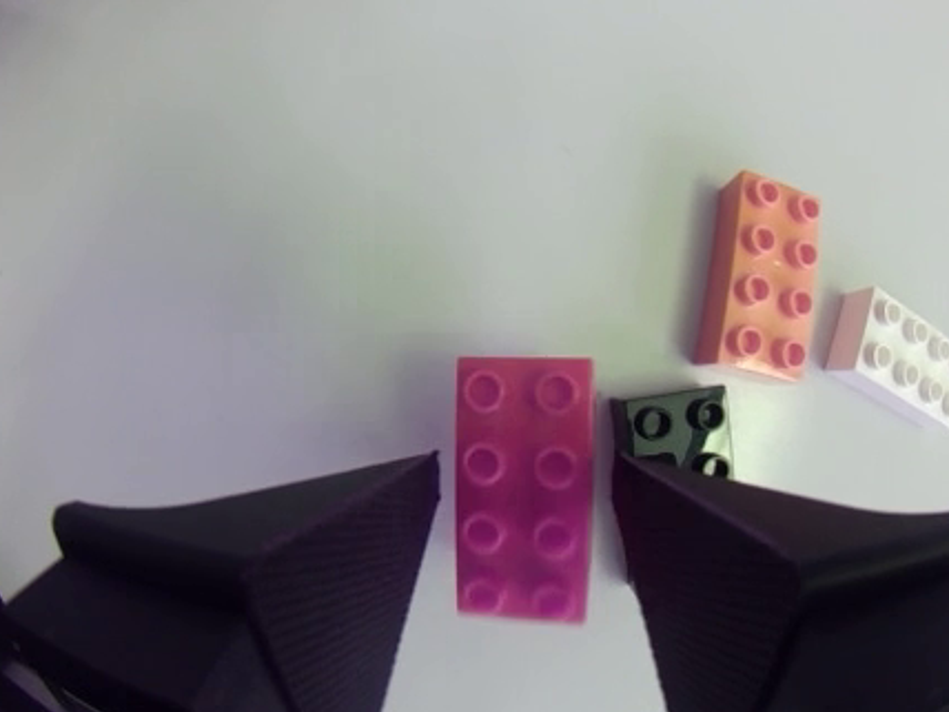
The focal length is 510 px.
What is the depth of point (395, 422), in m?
0.151
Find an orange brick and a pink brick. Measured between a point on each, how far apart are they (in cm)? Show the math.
Orange brick: at (757, 318), depth ≈ 14.1 cm
Pink brick: at (524, 395), depth ≈ 13.3 cm
Difference in the image plane ≈ 7.2 cm
Depth difference = 14.1 - 13.3 = 0.8 cm
Distance = √(difference in the image plane² + depth difference²) = √(7.2² + 0.8²) = 7.2 cm
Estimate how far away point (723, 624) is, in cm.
6.8
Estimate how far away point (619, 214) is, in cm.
16.1
